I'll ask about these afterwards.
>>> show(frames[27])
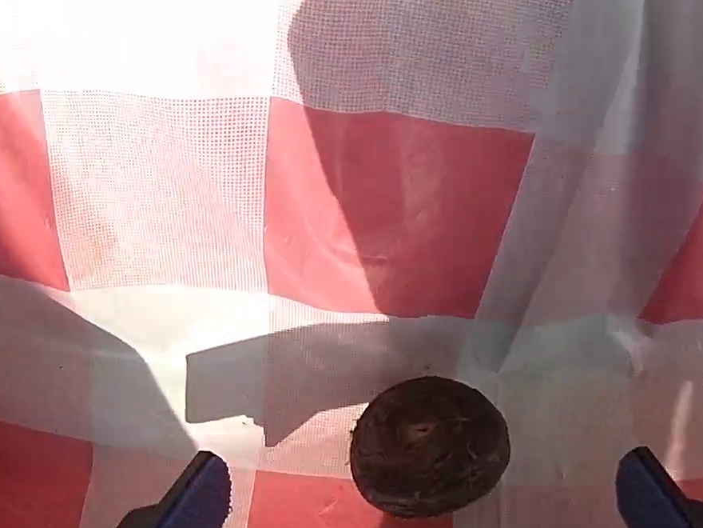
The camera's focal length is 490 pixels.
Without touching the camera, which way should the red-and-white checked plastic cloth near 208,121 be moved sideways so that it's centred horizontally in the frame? right
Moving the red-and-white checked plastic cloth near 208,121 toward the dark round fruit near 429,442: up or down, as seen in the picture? down
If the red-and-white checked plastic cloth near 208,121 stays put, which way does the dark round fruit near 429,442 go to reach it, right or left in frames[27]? left
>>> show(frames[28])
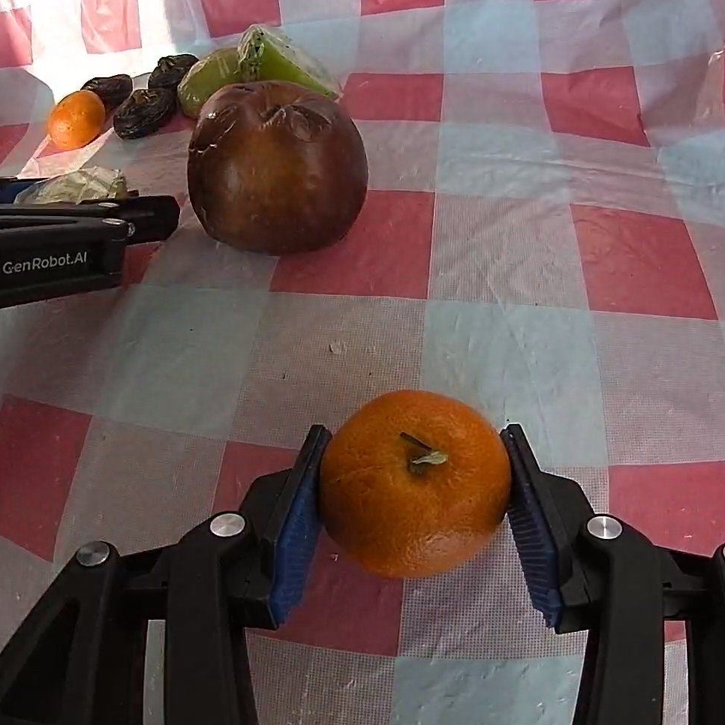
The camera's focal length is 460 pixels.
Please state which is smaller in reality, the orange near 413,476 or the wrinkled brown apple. orange
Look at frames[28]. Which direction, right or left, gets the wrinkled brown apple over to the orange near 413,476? right
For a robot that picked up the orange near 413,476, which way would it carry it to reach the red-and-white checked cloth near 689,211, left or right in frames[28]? right
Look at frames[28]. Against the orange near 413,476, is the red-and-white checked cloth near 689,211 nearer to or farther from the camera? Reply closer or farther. farther
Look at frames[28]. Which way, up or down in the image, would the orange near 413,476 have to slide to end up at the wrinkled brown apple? up
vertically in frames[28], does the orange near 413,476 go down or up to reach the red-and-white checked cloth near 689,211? up
